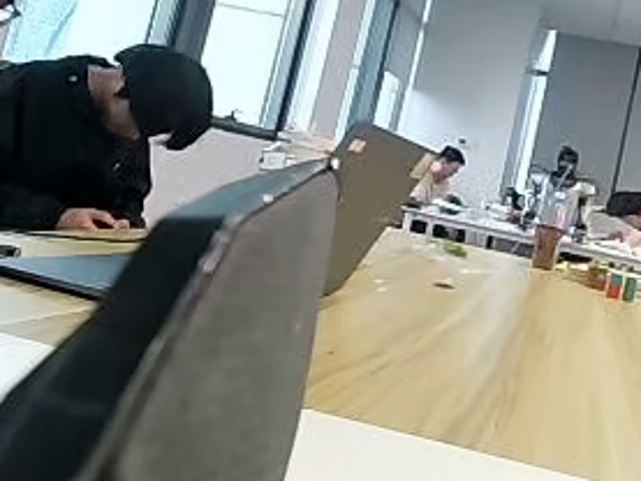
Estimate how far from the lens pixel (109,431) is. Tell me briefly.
The depth is 6 centimetres.

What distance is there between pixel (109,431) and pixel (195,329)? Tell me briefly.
They're about 1 centimetre apart.

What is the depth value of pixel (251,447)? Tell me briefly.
It's 8 centimetres away.

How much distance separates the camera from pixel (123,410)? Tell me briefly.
That's 6 centimetres.

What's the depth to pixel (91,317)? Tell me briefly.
I'd estimate 7 centimetres.

